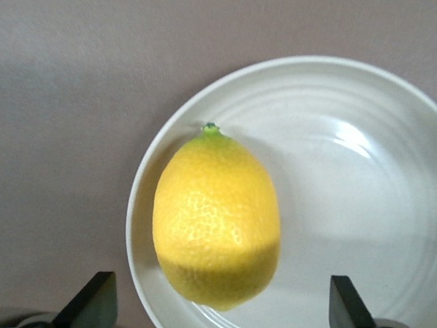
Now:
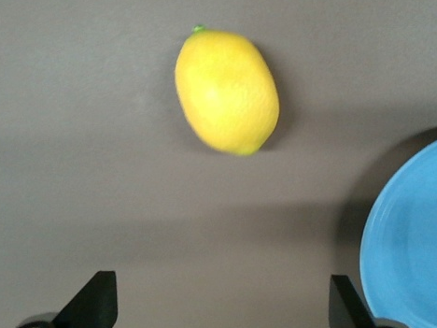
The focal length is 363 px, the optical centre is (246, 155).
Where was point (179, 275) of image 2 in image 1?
out of view
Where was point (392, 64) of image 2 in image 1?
out of view
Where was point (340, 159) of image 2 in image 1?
out of view
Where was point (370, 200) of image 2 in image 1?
out of view
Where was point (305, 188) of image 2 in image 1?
out of view
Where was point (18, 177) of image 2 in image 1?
out of view
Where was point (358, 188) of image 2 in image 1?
out of view
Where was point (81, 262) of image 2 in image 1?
out of view
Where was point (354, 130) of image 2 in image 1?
out of view
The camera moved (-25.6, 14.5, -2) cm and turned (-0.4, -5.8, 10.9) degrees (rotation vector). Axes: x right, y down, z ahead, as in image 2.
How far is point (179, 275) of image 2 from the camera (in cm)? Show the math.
Same point in image 1: out of view, so can't triangulate
Depth by eye ≈ 30.9 cm
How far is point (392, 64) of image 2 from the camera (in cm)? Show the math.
Same point in image 1: out of view, so can't triangulate
Depth by eye ≈ 26.3 cm
